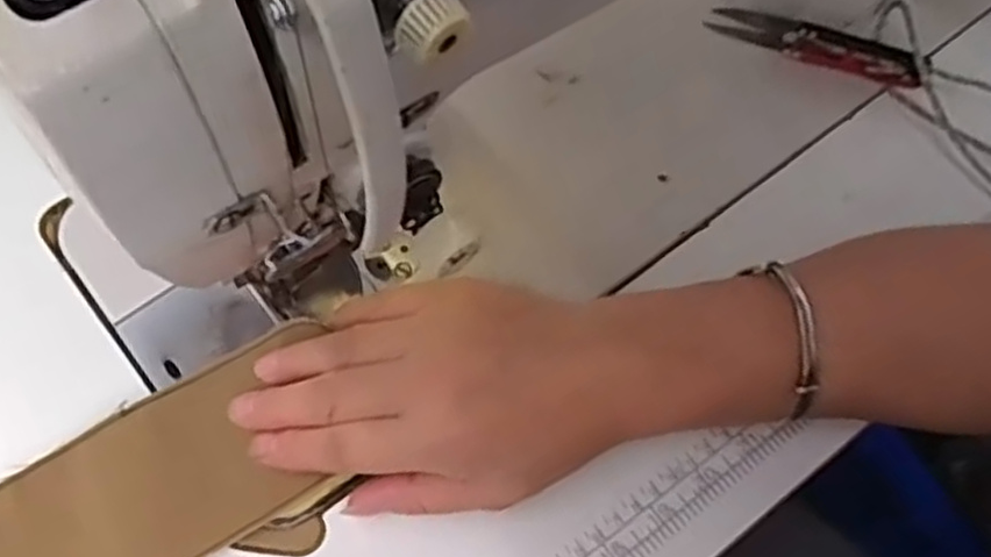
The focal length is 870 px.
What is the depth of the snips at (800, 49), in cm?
41.3
